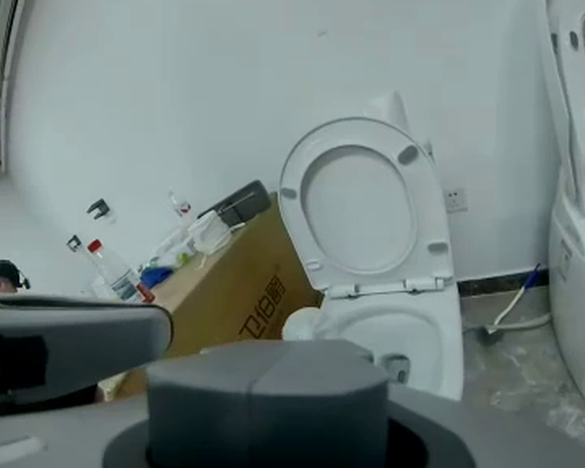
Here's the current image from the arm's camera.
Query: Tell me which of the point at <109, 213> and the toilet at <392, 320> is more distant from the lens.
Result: the point at <109, 213>
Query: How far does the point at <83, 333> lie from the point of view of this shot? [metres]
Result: 0.071 metres
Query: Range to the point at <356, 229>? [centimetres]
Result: 54.6 centimetres
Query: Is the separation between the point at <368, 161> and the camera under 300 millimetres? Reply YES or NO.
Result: NO
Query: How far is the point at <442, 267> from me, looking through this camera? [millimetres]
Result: 478 millimetres
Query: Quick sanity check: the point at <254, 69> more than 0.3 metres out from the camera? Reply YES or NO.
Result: YES
